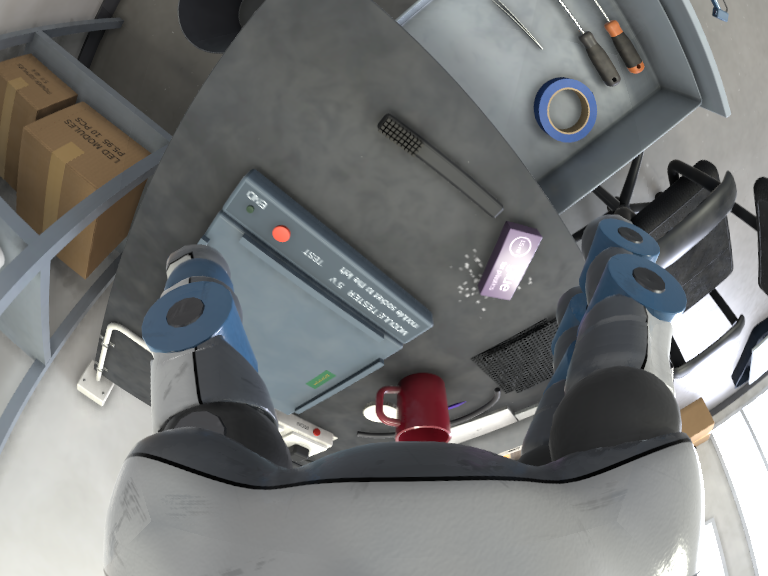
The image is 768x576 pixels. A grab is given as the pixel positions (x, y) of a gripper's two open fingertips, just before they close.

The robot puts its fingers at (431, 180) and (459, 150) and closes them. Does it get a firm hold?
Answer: Yes

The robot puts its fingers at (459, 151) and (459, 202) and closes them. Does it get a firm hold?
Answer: No

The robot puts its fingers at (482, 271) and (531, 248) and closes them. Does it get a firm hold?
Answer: No

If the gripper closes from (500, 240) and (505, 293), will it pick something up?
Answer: No

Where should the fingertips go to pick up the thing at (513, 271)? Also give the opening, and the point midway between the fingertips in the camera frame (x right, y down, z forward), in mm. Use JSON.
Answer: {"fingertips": [[472, 250], [540, 265]], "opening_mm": 87, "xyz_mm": [139, -34, 368]}

